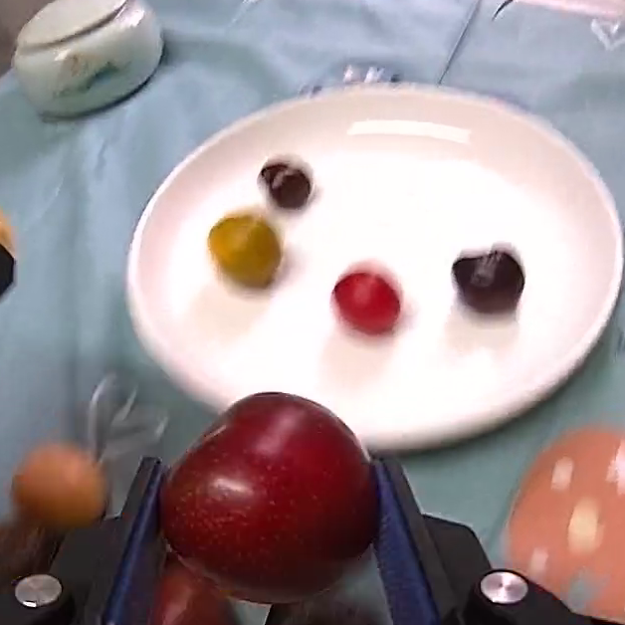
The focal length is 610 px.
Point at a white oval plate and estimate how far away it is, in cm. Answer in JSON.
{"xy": [422, 173], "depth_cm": 35.5}
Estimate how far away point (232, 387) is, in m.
0.267
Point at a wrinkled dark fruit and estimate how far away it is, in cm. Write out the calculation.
Pixel: (489, 282)
Edges: (484, 252), (495, 314)
Size in pixels = sqrt((495 - 484)**2 + (314 - 252)**2) = 63 px
Physical size ~ 2.9 cm
Distance = focal length * physical size / size in pixels = 610 * 2.9 / 63 = 28.1 cm
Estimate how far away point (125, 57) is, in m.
0.471
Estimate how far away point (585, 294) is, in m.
0.259
